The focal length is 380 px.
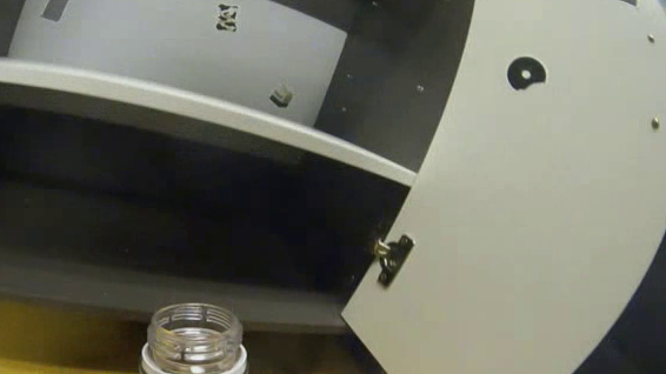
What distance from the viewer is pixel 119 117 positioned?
42.9 centimetres

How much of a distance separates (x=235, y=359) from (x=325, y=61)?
1.894ft

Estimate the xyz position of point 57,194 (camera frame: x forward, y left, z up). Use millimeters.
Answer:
(374, 335, 0)

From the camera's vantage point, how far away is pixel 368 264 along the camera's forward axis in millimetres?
399

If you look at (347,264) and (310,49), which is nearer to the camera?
(347,264)

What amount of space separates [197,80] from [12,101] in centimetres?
26.0

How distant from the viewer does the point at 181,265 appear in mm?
352

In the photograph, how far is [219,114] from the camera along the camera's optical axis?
264 mm

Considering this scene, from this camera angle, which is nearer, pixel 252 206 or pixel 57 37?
pixel 57 37

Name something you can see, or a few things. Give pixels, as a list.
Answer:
- cabinet (159, 88)

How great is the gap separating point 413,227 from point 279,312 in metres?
0.16

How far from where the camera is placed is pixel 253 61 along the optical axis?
1.749 feet

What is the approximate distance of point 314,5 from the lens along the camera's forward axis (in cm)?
54.8

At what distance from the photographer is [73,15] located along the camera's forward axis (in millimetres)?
374

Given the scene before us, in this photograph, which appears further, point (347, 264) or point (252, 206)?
point (252, 206)

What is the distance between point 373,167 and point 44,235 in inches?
12.99

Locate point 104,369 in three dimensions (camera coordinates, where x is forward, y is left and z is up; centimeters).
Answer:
(29.0, 22.4, -21.5)

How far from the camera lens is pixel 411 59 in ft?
1.48
